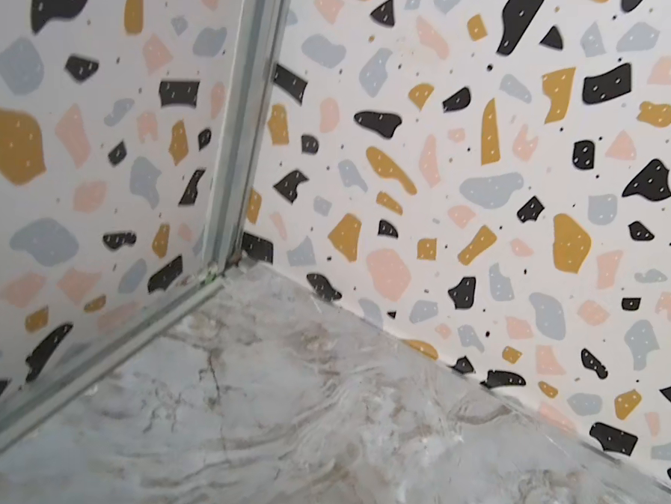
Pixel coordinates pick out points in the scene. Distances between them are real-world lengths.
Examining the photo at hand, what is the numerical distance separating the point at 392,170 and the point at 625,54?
0.791ft

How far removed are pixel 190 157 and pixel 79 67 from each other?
0.157 meters

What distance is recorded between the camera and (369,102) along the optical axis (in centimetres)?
53.5

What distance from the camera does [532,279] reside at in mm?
532

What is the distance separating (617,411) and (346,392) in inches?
12.98

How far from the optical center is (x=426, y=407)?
19.85 inches

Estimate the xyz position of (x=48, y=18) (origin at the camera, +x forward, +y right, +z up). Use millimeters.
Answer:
(365, -173, 131)

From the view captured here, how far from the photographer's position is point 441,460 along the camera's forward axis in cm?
44.9

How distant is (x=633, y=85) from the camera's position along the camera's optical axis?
17.26 inches

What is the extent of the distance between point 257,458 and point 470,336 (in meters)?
0.293

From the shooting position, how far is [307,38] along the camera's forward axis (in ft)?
1.771

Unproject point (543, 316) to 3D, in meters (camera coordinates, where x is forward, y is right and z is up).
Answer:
(0.540, 0.237, -0.069)

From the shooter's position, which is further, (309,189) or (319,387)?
(309,189)

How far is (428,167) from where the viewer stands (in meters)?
0.536

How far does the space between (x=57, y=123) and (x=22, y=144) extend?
0.094ft

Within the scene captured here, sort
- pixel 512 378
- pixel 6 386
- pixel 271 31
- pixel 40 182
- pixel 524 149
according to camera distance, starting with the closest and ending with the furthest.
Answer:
pixel 40 182 < pixel 6 386 < pixel 524 149 < pixel 271 31 < pixel 512 378

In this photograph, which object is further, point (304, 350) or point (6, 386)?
point (304, 350)

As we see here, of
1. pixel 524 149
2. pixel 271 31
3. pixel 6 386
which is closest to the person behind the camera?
pixel 6 386

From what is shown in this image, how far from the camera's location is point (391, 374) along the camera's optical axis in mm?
531

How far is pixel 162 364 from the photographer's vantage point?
46.2cm

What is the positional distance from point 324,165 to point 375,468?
309 millimetres

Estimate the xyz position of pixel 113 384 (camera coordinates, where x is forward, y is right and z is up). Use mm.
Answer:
(430, -176, -103)

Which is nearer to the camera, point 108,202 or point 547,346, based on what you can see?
point 108,202
